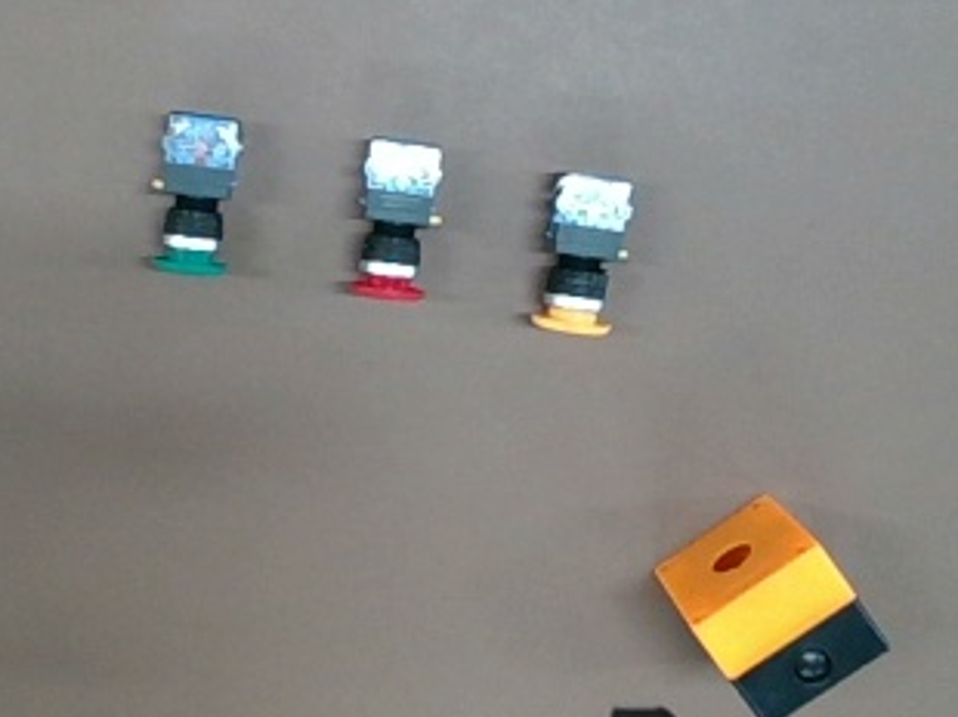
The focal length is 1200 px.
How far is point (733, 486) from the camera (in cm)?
62.2
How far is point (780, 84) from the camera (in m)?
0.59
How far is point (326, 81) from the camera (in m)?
0.59
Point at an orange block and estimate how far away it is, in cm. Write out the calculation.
Position in the image: (752, 585)
Edge pixels: (693, 627), (818, 541)
Size in pixels = √((818 - 693)² + (627 - 541)²) = 152 px
True size ≈ 7.0 cm
Depth = focal length × true size / size in pixels = 1200 × 7.0 / 152 = 55.3 cm
